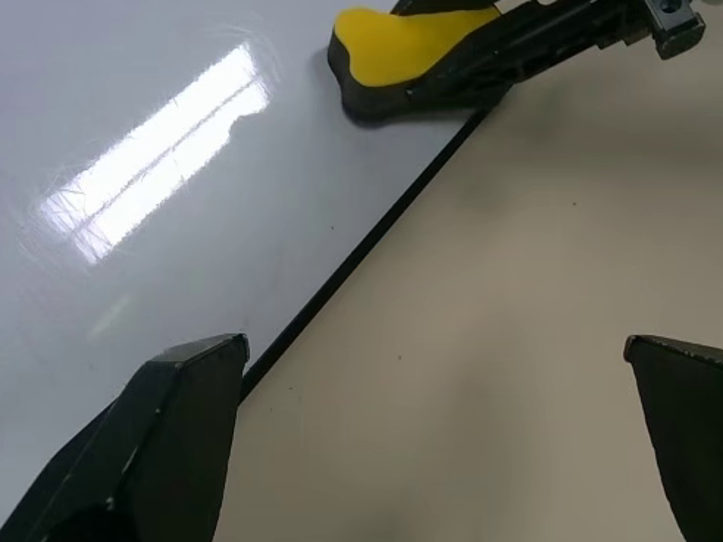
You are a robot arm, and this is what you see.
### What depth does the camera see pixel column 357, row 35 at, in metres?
About 0.200 m

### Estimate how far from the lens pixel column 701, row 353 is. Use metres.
About 0.080 m

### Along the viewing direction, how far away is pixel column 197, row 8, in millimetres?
About 191 mm

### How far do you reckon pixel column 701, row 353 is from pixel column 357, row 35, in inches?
About 6.3 in

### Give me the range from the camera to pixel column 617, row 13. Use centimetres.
About 18.3 cm

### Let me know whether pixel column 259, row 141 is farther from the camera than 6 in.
Yes

